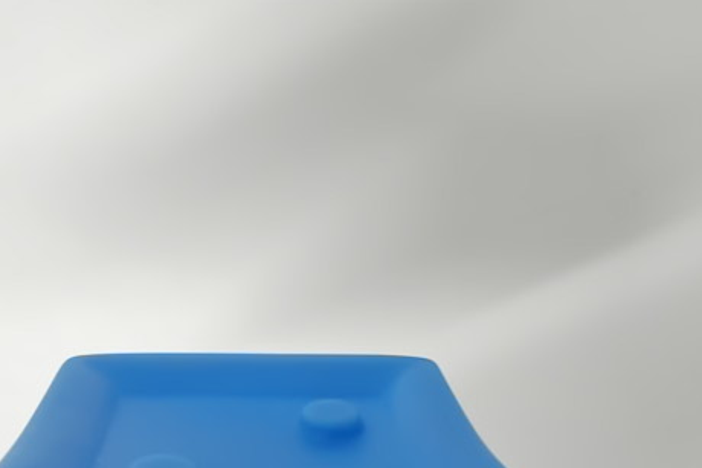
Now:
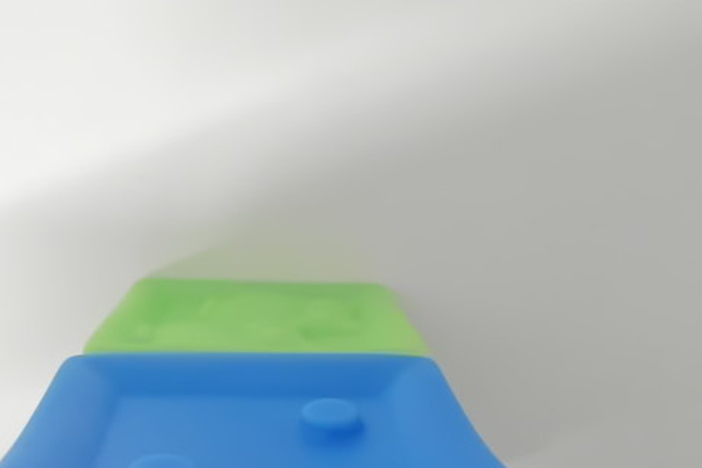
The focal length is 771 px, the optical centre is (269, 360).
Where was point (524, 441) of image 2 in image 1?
out of view
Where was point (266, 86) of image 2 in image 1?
out of view
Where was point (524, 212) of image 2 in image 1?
out of view
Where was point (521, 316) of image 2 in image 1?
out of view
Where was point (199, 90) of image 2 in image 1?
out of view
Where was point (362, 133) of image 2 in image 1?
out of view
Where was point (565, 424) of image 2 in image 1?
out of view
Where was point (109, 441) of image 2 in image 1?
moved
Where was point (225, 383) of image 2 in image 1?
moved
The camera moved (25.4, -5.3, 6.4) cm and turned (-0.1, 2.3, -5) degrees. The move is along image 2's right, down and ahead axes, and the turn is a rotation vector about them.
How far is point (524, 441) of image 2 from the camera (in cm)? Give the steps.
In image 1: out of view, so can't triangulate
Depth ≈ 17.2 cm
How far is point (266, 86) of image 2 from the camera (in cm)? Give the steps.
In image 1: out of view, so can't triangulate
Depth ≈ 15.0 cm
